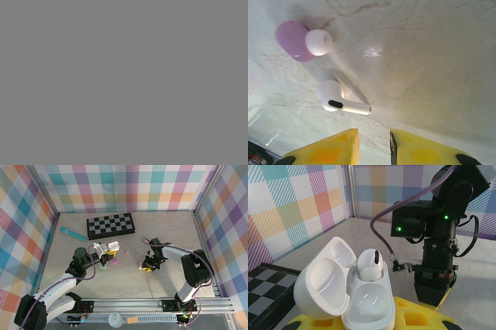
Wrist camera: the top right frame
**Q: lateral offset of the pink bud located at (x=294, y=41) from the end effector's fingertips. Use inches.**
left 1.5 inches

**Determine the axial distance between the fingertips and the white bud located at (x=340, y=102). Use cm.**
1.0 centimetres

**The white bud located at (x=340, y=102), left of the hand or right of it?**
left

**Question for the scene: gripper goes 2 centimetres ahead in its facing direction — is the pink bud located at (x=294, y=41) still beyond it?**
no

